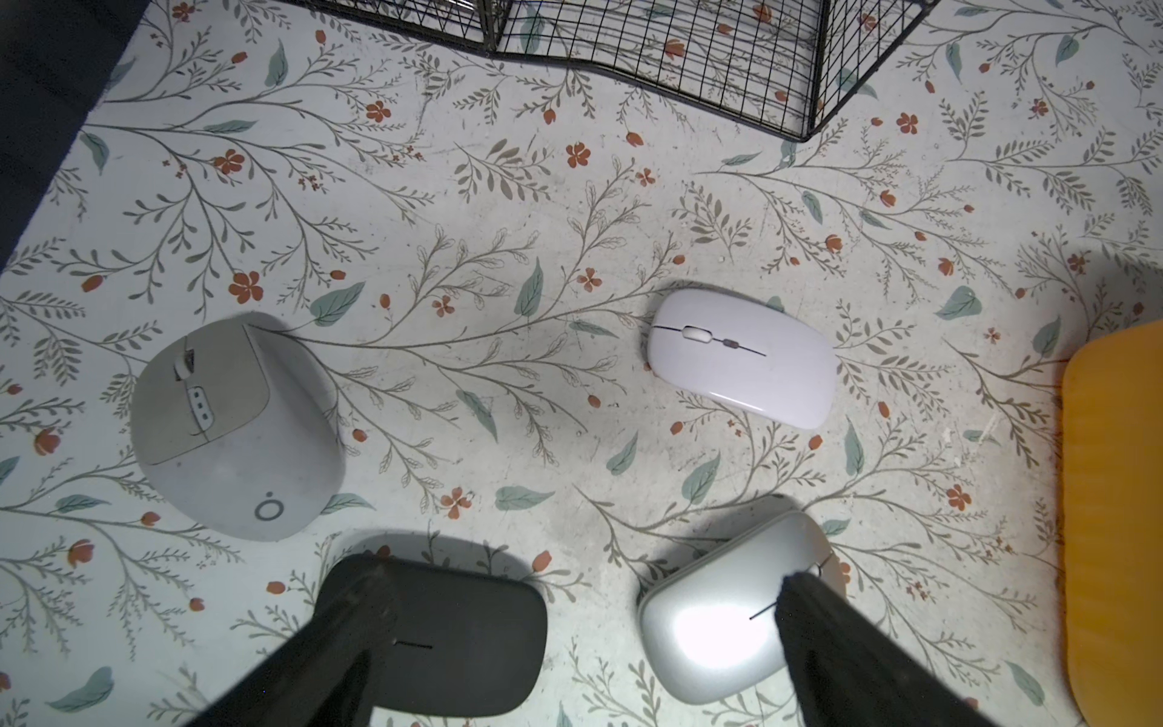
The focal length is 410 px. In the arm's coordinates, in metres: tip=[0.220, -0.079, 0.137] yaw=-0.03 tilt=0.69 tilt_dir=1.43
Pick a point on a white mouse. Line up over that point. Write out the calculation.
White mouse: pixel (728, 349)
Going straight down, the gripper lands at: (559, 515)
Gap right in the image ≈ 0.089 m
Gap up in the image ≈ 0.081 m
Image right, in the arm's axes = (cos(yaw), sin(yaw)) = (cos(-0.03), sin(-0.03)) = (1.000, -0.030)
Image up, in the arm's axes = (-sin(yaw), cos(yaw)) = (0.030, 1.000)
Move = gap right * image right + gap up * image up = 0.089 * (1.000, -0.030) + 0.081 * (0.030, 1.000) = (0.091, 0.078) m
New position = tip + move = (0.220, -0.079) + (0.091, 0.078) = (0.311, -0.001) m
Distance to move = sqrt(0.091^2 + 0.078^2) = 0.120 m
Lined up before the move (within 0.02 m)? 0.120 >= 0.02, so no
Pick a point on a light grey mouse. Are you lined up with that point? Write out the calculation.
Light grey mouse: pixel (712, 644)
Going straight down, the gripper lands at: (559, 515)
Gap right in the image ≈ 0.072 m
Gap up in the image ≈ -0.054 m
Image right, in the arm's axes = (cos(yaw), sin(yaw)) = (cos(-0.03), sin(-0.03)) = (1.000, -0.030)
Image up, in the arm's axes = (-sin(yaw), cos(yaw)) = (0.030, 1.000)
Move = gap right * image right + gap up * image up = 0.072 * (1.000, -0.030) + (-0.054) * (0.030, 1.000) = (0.070, -0.056) m
New position = tip + move = (0.220, -0.079) + (0.070, -0.056) = (0.290, -0.135) m
Distance to move = sqrt(0.070^2 + (-0.056)^2) = 0.090 m
Lined up (within 0.02 m)? 0.090 >= 0.02, so no
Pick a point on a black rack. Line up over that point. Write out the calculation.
Black rack: pixel (765, 62)
Going straight down, the gripper lands at: (559, 515)
Gap right in the image ≈ 0.141 m
Gap up in the image ≈ 0.280 m
Image right, in the arm's axes = (cos(yaw), sin(yaw)) = (cos(-0.03), sin(-0.03)) = (1.000, -0.030)
Image up, in the arm's axes = (-sin(yaw), cos(yaw)) = (0.030, 1.000)
Move = gap right * image right + gap up * image up = 0.141 * (1.000, -0.030) + 0.280 * (0.030, 1.000) = (0.149, 0.276) m
New position = tip + move = (0.220, -0.079) + (0.149, 0.276) = (0.369, 0.197) m
Distance to move = sqrt(0.149^2 + 0.276^2) = 0.314 m
Lined up before the move (within 0.02 m)? 0.314 >= 0.02, so no
